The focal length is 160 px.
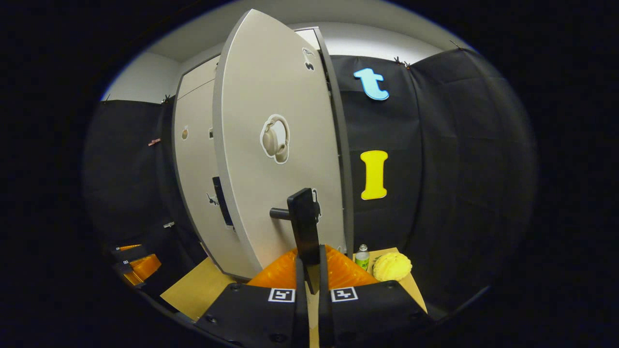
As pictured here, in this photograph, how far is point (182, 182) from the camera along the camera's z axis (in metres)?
0.254

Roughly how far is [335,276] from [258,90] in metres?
0.169

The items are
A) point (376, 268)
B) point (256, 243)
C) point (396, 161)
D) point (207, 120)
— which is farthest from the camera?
point (396, 161)

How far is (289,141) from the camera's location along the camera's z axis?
0.140 meters

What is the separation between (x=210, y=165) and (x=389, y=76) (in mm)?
785

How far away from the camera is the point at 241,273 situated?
0.290 m

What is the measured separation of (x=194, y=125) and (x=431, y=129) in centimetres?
85.2

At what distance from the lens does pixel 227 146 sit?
3.51 inches

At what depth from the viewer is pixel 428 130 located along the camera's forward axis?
52.2cm

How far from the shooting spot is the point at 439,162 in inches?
21.29

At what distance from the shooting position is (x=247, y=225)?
0.098 m

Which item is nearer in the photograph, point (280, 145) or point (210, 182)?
point (280, 145)

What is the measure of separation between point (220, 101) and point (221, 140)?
3.4 cm

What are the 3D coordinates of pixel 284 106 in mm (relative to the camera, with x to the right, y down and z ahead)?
(-25, -77, 132)

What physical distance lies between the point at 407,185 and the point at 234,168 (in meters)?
0.700

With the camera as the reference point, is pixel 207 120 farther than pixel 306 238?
Yes

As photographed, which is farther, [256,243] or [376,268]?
[376,268]

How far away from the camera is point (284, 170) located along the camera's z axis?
13.4 centimetres

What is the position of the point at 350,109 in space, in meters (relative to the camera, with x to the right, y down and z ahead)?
(0.159, -0.310, 0.549)

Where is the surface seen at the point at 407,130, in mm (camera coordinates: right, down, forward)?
(421, -232, 547)

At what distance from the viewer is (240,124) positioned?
0.095 m

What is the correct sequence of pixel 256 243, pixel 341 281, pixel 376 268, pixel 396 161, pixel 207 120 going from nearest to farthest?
pixel 341 281, pixel 256 243, pixel 207 120, pixel 376 268, pixel 396 161

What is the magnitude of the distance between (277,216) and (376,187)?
0.582 m
